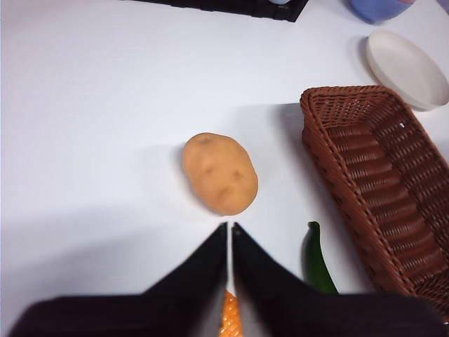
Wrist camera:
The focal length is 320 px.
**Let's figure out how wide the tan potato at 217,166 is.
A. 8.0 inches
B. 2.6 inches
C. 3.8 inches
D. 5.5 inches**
B.

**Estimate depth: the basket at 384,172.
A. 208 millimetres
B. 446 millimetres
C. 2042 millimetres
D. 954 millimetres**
B.

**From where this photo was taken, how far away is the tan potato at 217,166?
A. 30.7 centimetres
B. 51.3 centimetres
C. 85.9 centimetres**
A.

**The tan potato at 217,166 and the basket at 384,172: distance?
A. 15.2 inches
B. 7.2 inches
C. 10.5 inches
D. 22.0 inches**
C.

